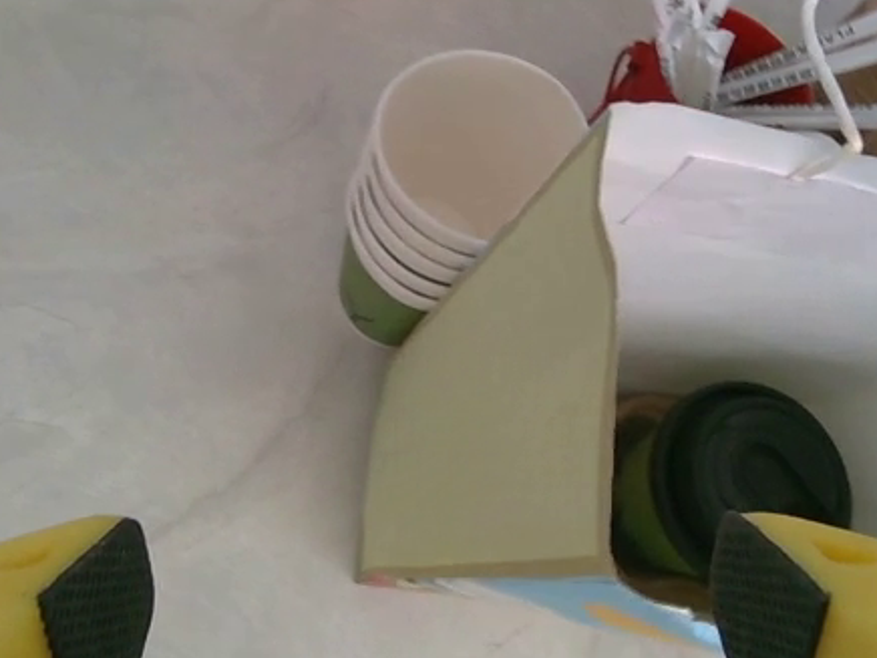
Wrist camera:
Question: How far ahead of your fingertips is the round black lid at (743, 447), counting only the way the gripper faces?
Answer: 19.4 cm

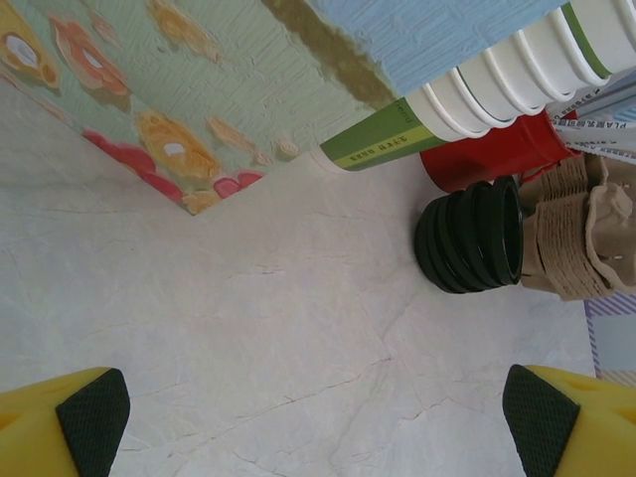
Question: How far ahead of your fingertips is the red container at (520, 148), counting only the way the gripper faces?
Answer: 26.4 cm

